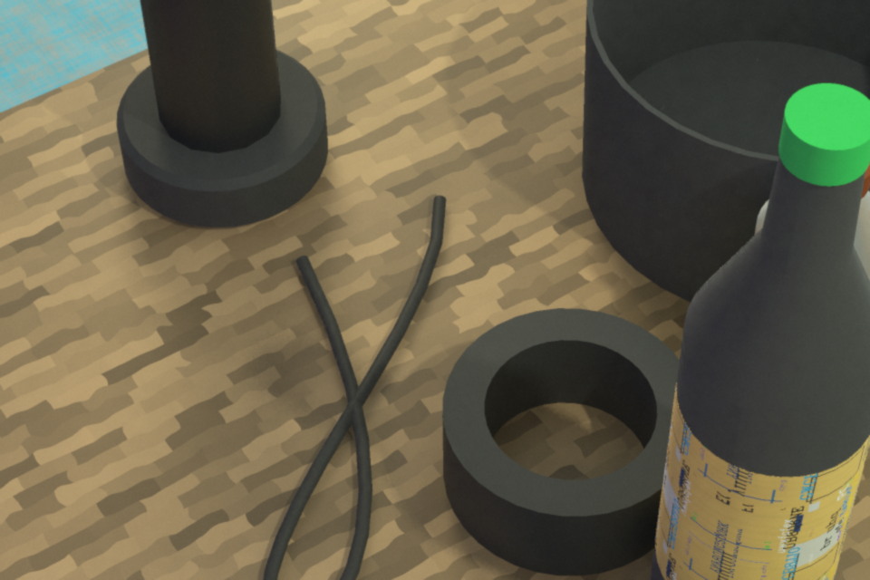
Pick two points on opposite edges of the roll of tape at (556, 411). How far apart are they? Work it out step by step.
Actual size ≈ 12.1 cm
Endpoints: (535, 571), (570, 308)
Size in pixels = √((570 − 535)² + (571 − 308)²) = 265 px
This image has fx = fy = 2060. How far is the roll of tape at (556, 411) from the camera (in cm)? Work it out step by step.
Distance = focal length × actual size ÷ size in pixels = 2060 × 12.1 ÷ 265 = 94.1 cm
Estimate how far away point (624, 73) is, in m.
1.08
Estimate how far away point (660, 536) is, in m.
0.85
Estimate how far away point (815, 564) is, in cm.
81.5
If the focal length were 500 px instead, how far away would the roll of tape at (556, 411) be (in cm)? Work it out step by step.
Distance = focal length × actual size ÷ size in pixels = 500 × 12.1 ÷ 265 = 22.8 cm
